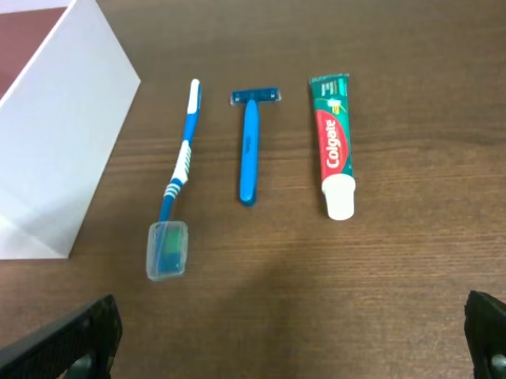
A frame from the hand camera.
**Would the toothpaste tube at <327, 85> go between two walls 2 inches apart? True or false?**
true

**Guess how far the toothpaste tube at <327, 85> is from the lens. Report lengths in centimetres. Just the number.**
28.4

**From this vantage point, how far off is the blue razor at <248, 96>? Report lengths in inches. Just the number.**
11.8

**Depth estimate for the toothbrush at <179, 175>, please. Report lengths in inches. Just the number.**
9.8

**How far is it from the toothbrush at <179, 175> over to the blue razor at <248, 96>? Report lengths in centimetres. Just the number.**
9.7

